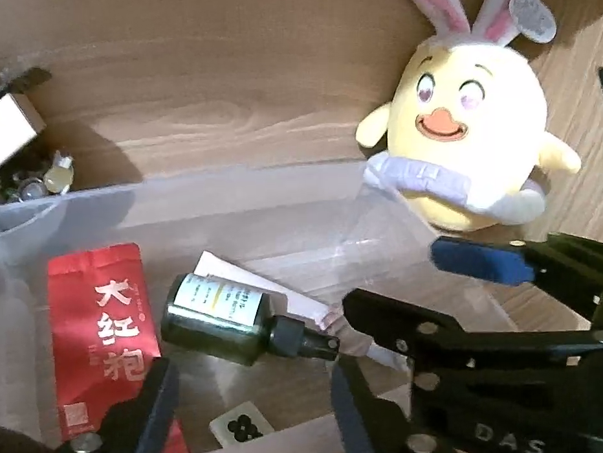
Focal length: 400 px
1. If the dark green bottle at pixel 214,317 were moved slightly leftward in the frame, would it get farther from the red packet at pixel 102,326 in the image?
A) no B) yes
A
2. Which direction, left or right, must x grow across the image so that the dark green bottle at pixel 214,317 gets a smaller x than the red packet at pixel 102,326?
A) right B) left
B
